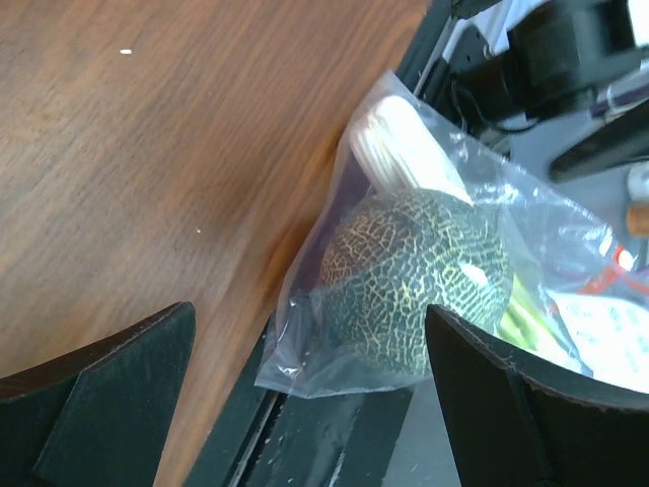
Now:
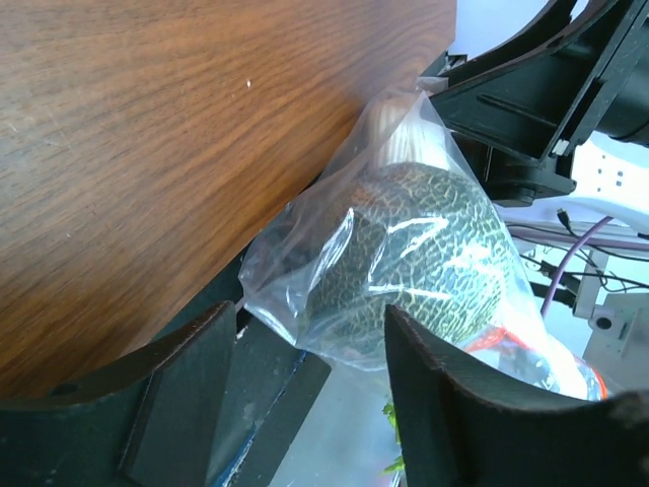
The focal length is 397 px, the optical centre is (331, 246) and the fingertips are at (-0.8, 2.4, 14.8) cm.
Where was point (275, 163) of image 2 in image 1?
[258, 259]
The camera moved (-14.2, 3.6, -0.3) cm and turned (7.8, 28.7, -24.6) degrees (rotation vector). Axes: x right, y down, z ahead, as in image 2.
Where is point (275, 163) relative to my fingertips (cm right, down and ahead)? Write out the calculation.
Match in image 1: (258, 259)
Lens distortion: small
With the camera's turn undone = (258, 259) rotated by (-7.8, -28.7, 24.6) degrees = (2, 232)
Shift in x = 2 - 275 = -273 px
Pixels from centre = 2 - 331 = -329 px
Depth = (focal length · move right - pixels from centre · move ahead) / shift = (397 · (-14.2) - (-329) · (-0.3)) / (-273) = (-5637.4 - 98.7) / (-273) = -5736.1 / (-273) = 21.0 cm
Right of the camera = (x - centre x) · depth / focal length = (275 - 331) · 21.0 / 397 = -3.0 cm
Down from the camera = (y - centre y) · depth / focal length = (163 - 246) · 21.0 / 397 = -4.4 cm
From the fingertips = (right, down, depth) - fingertips = (-3.0, -4.4, 21.0) - (-0.8, 2.4, 14.8) = (-2.2, -6.8, 6.2) cm
Between the fingers? no
